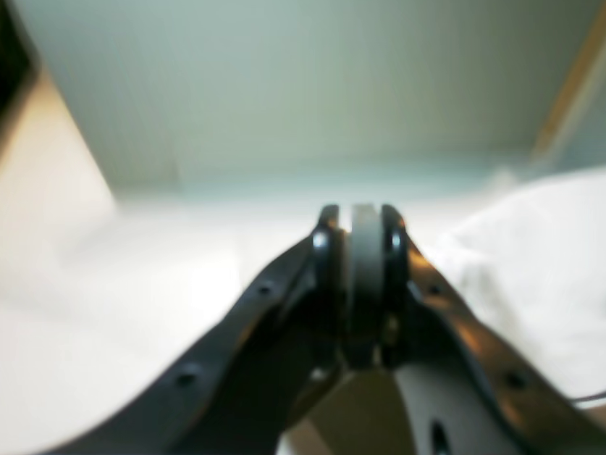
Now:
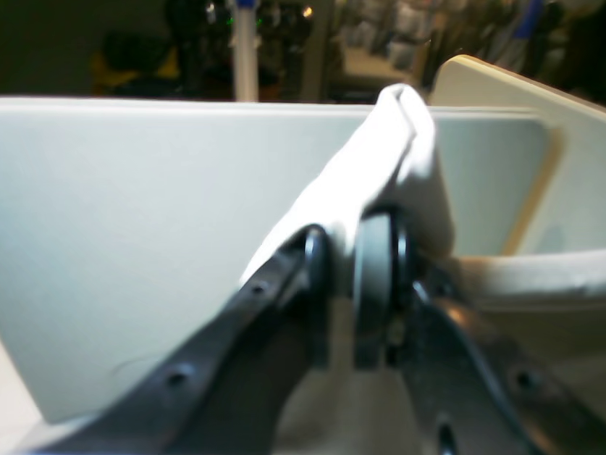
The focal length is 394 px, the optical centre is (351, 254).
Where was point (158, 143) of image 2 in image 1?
out of view
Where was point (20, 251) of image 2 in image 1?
out of view
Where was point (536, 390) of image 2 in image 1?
on the gripper
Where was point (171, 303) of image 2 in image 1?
[215, 30]
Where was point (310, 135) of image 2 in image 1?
out of view
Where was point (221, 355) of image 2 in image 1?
on the gripper
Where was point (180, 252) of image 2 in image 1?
out of view
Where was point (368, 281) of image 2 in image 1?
moved
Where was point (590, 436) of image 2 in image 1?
on the gripper
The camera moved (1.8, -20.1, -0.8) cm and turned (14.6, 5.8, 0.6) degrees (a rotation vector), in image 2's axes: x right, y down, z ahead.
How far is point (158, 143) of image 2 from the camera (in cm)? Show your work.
In image 1: out of view, so can't triangulate
Depth: about 38.6 cm
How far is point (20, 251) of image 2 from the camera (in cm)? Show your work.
In image 1: out of view, so can't triangulate
Depth: about 39.7 cm
